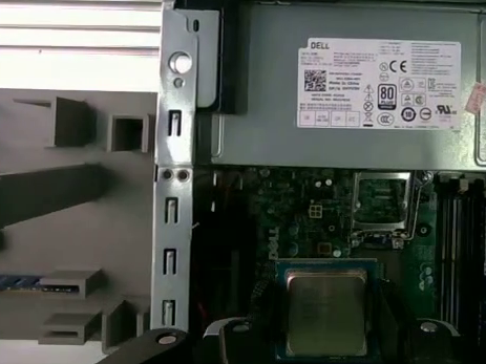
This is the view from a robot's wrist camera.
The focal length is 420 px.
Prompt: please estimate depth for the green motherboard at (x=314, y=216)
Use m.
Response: 0.331

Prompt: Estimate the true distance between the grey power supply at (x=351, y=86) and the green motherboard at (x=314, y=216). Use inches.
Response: 6.4

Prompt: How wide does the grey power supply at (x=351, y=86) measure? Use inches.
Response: 4.3

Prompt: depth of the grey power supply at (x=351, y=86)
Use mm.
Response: 196

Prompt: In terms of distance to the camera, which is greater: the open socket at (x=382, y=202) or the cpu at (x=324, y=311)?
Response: open socket

